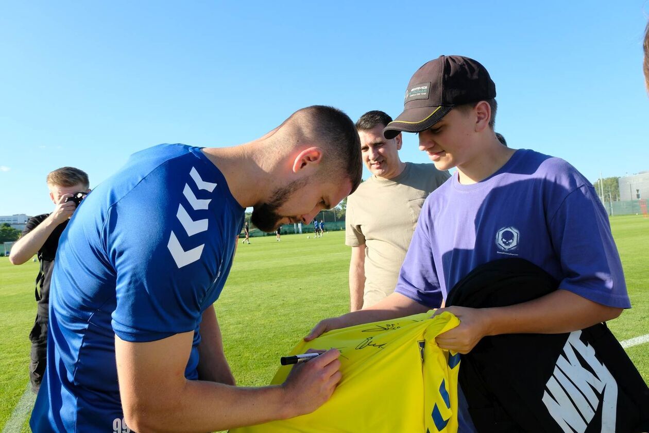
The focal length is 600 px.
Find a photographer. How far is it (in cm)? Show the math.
Position in the image: (46, 252)
Edge pixels: (32, 388), (64, 167)
Span in pixels = √((64 - 32)² + (388 - 167)²) = 223 px
Real span ≈ 113.1 cm
Distance from the camera = focal length · real span / span in pixels = 600 · 113.1 / 223 = 304.3 cm
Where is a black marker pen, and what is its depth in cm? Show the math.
Position in the image: (297, 358)
Edge pixels: (279, 362), (321, 353)
Span in pixels = √((321 - 279)² + (362 - 353)²) = 43 px
Real span ≈ 9.7 cm
Distance from the camera = focal length · real span / span in pixels = 600 · 9.7 / 43 = 135.3 cm
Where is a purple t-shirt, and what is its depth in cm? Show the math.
Position in the image: (516, 229)
Edge pixels: (413, 235), (610, 229)
Span in pixels = √((610 - 413)² + (235 - 229)²) = 197 px
Real span ≈ 49.7 cm
Distance from the camera = focal length · real span / span in pixels = 600 · 49.7 / 197 = 151.4 cm
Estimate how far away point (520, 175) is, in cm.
155.7
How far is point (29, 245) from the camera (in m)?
2.965
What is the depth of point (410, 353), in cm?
135.0
